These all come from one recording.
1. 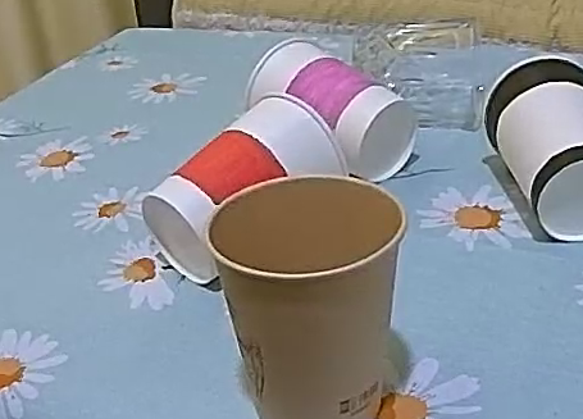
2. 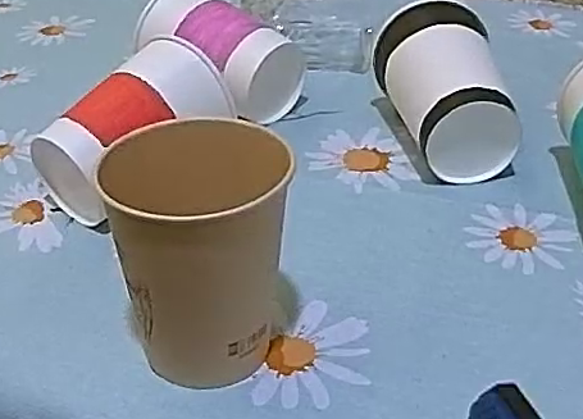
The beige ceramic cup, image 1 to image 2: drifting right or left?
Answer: Left
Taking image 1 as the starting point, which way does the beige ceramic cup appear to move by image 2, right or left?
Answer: Left
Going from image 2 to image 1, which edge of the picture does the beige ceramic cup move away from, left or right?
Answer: Left
